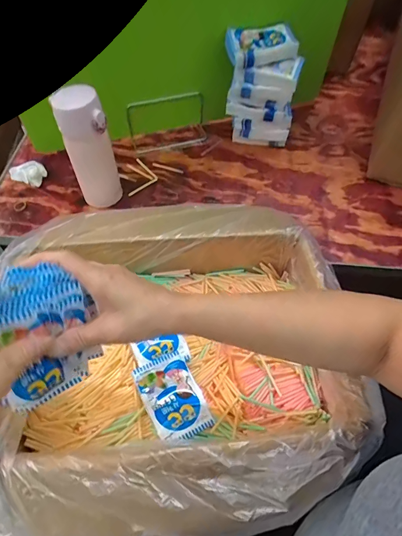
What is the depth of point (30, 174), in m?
0.65
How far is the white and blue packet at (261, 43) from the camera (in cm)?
62.5
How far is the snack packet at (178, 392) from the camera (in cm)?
45.4
